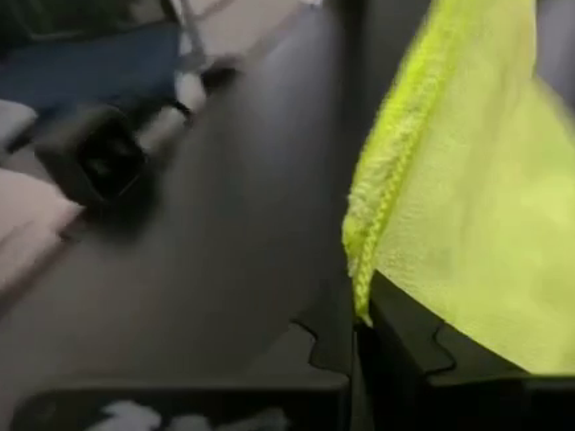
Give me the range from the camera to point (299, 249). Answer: 8.4in.
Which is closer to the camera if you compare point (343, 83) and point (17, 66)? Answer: Point (343, 83).
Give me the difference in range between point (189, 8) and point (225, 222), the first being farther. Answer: 42.5in.
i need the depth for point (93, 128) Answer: 9.2in.
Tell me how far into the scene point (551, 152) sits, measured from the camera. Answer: 8.4in.
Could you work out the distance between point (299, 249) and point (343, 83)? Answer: 6.1in.
